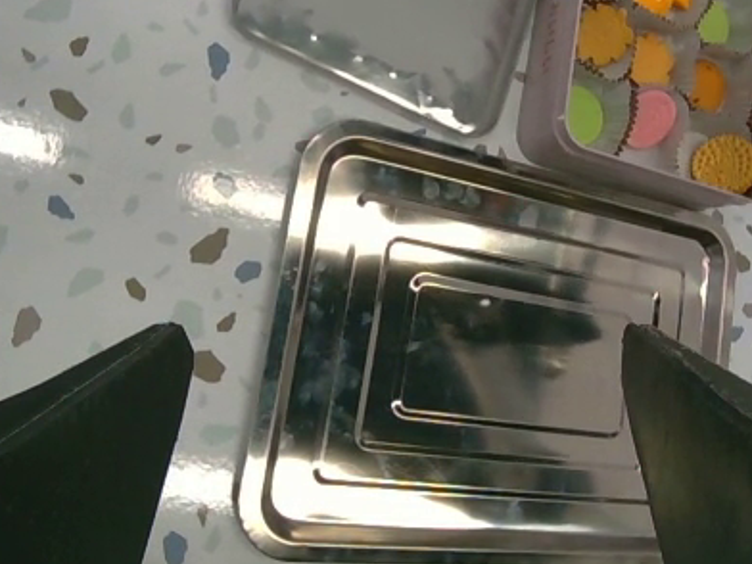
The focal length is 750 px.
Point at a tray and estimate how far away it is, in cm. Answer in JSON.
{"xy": [442, 415], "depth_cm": 47.2}
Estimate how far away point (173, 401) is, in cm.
13.8
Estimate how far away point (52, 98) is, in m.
0.395
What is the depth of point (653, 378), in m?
0.127
